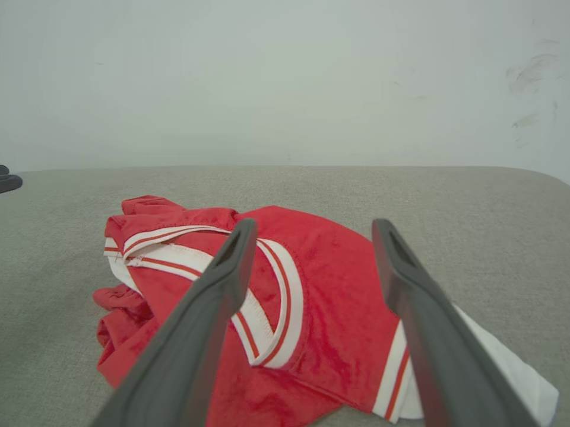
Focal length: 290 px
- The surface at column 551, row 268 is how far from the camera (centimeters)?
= 24.8
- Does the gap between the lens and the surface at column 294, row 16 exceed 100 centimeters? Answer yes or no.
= No
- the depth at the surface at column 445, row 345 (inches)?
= 2.4
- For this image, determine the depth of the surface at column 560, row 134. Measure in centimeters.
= 50.7
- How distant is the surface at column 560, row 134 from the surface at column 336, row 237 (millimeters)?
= 595
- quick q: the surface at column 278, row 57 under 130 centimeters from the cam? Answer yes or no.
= Yes
